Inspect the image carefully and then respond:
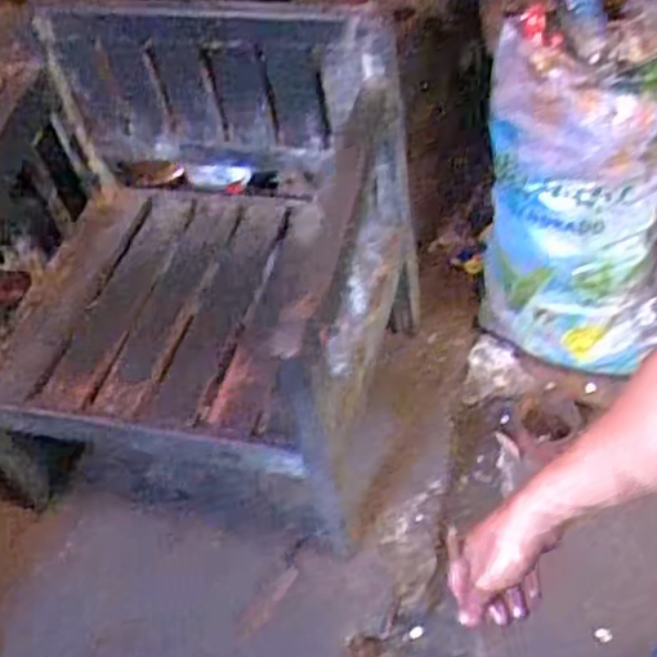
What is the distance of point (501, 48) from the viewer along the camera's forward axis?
4.689 ft

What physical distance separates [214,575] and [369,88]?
0.861 m

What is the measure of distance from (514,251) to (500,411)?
35.0 centimetres

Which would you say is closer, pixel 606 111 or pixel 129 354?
pixel 606 111

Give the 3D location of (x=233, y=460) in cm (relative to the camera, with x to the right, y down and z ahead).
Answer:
(-14.4, 20.1, 134.0)

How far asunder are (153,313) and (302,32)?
1.899 feet

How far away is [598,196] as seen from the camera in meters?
1.472

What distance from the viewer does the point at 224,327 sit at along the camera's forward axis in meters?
1.599

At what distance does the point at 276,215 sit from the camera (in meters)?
1.693

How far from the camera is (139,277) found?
162.8 cm

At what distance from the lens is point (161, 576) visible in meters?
1.539

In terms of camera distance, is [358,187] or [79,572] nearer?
[358,187]

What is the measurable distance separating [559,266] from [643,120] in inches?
11.75

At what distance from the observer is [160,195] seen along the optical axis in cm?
178.0

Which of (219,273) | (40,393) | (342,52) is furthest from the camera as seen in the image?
(219,273)

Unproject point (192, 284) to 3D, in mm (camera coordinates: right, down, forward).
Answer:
(-255, -84, 1641)

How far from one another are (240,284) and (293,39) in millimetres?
478

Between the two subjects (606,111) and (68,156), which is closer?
(606,111)

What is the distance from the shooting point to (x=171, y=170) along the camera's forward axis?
1.813 metres

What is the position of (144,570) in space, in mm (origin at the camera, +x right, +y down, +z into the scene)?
(-321, 422, 1549)

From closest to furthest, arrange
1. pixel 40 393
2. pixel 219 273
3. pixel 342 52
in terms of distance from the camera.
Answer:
1. pixel 342 52
2. pixel 40 393
3. pixel 219 273

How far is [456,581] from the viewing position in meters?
0.764

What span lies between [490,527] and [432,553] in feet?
2.924
